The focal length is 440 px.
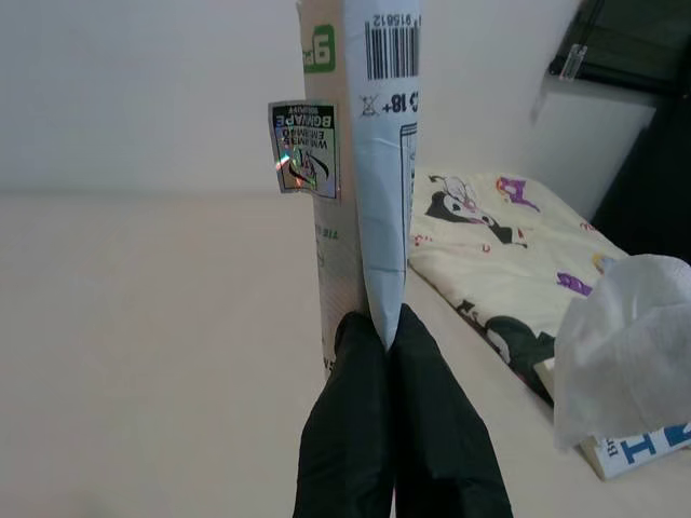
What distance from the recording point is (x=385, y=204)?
0.086 metres

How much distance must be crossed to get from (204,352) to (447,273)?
395 millimetres

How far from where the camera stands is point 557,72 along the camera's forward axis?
1026mm

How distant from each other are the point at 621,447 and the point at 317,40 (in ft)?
1.898

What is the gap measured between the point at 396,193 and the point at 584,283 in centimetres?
82.5

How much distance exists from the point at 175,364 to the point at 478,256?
20.04 inches

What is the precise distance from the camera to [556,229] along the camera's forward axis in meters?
0.978

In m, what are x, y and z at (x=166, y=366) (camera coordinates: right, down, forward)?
(-0.198, 0.118, 0.476)

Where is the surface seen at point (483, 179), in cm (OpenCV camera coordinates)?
(31.8, -18.5, 103.7)

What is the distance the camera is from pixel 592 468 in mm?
490

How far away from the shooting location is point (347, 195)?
92 millimetres

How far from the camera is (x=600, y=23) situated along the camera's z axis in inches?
39.70

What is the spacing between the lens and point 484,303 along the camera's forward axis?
0.648 meters

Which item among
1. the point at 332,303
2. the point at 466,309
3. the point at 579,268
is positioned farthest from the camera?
the point at 579,268

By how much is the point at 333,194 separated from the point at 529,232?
90.9cm

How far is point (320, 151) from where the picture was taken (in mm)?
96

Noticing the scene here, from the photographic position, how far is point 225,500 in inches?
14.66

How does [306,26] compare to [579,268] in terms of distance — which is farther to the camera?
[579,268]

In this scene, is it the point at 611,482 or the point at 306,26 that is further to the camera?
the point at 611,482

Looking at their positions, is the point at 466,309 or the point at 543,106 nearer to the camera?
the point at 466,309

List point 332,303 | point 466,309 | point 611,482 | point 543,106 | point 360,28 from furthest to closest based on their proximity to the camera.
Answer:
point 543,106, point 466,309, point 611,482, point 332,303, point 360,28

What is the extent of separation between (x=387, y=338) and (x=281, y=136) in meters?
0.059

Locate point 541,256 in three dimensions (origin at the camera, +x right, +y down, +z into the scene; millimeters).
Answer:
(367, -2, 832)
